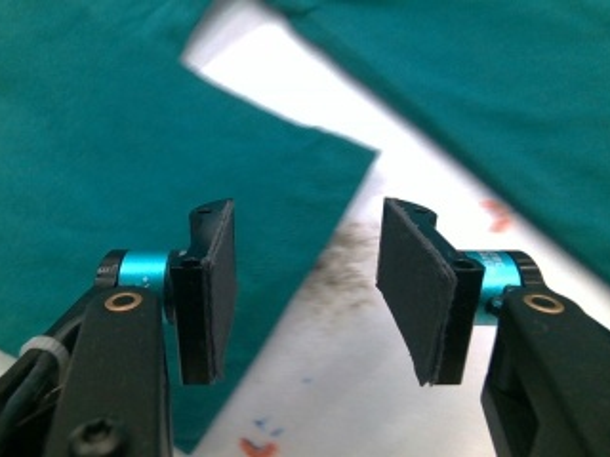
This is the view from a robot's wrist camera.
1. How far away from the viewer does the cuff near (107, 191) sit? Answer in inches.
5
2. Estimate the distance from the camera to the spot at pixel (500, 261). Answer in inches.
3
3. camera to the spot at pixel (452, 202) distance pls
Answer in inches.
5
